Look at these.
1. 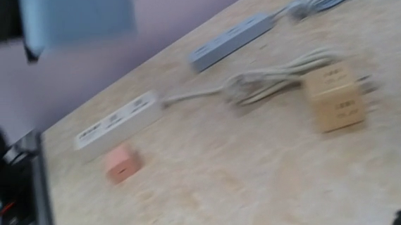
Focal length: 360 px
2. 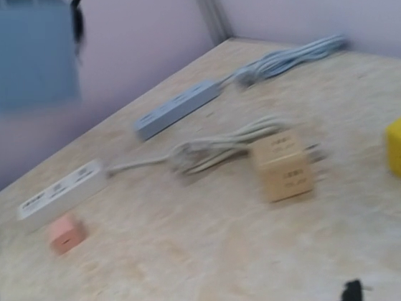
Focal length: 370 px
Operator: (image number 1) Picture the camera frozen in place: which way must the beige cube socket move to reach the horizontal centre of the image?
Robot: Left
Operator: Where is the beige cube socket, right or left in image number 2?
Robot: Right
